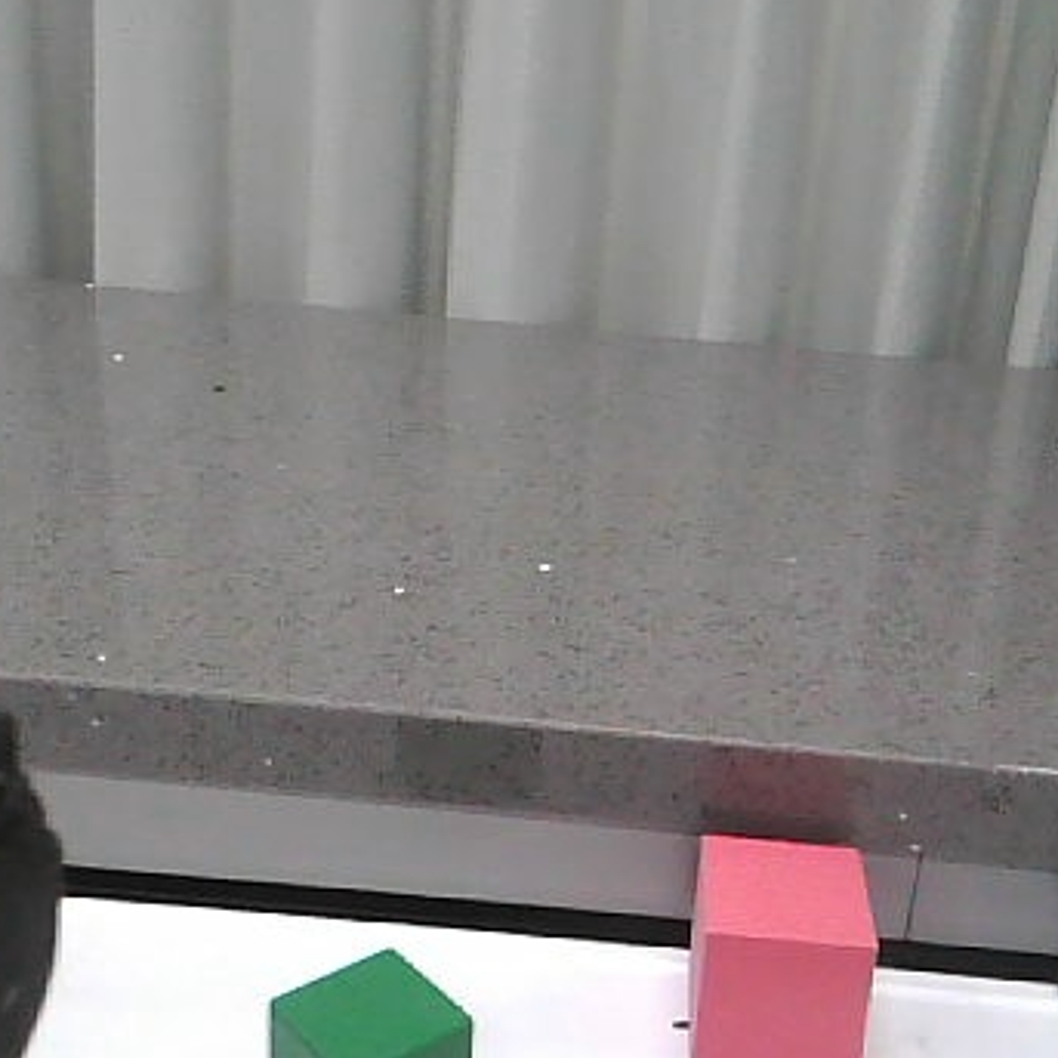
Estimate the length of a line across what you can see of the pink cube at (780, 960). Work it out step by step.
Real span: about 6.2 cm
Endpoints: (691, 953), (872, 969)
Span in the image = sqrt((872 - 691)^2 + (969 - 953)^2) = 182 px
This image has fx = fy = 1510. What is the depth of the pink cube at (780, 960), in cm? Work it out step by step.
Distance = focal length * real span / span in the image = 1510 * 6.2 / 182 = 51.4 cm
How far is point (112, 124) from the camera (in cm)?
112.3
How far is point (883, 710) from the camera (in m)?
0.605
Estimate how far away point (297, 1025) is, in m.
0.477
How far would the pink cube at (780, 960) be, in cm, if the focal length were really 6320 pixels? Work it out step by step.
Distance = focal length * real span / span in the image = 6320 * 6.2 / 182 = 215.3 cm
